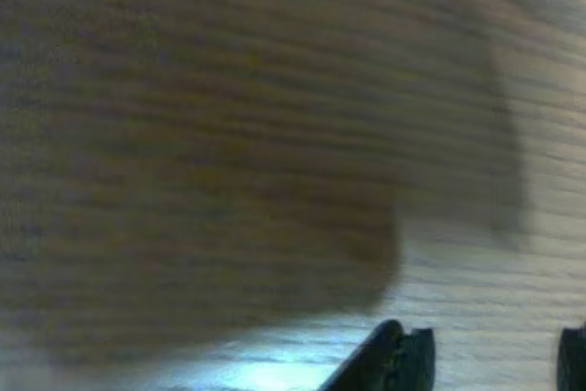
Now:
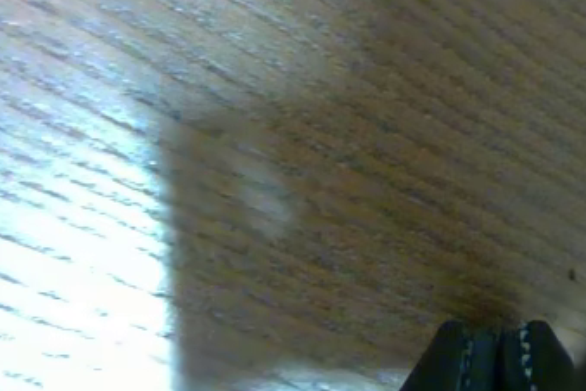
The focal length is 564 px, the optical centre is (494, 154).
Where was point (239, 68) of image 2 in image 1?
out of view
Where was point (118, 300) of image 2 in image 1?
out of view
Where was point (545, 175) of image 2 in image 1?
[117, 116]
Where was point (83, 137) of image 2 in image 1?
out of view
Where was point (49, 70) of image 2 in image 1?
out of view
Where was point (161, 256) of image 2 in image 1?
out of view
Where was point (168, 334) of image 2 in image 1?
out of view
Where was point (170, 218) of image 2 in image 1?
out of view
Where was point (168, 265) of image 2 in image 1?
out of view
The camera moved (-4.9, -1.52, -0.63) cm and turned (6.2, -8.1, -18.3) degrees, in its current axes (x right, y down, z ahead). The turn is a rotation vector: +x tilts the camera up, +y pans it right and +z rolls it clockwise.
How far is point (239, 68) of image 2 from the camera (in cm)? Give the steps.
Same point in image 1: out of view, so can't triangulate
Depth by eye: about 8.0 cm
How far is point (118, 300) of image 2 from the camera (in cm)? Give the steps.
Same point in image 1: out of view, so can't triangulate
Depth by eye: about 8.2 cm
